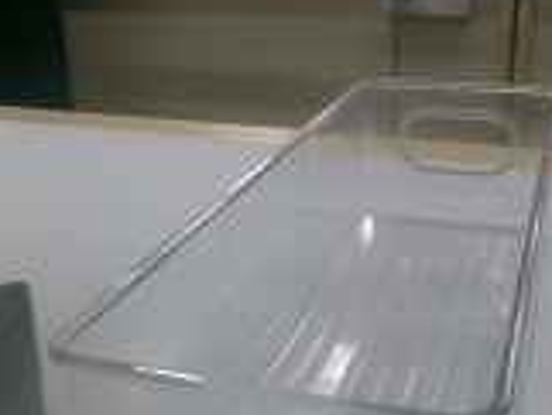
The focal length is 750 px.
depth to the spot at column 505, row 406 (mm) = 127
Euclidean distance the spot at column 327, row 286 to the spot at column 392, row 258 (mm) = 38
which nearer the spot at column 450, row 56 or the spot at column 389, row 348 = spot at column 389, row 348
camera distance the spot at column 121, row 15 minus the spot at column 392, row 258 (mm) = 1439
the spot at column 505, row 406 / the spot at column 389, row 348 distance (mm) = 157
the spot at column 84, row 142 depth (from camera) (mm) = 557
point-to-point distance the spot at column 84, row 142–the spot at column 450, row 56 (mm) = 1146
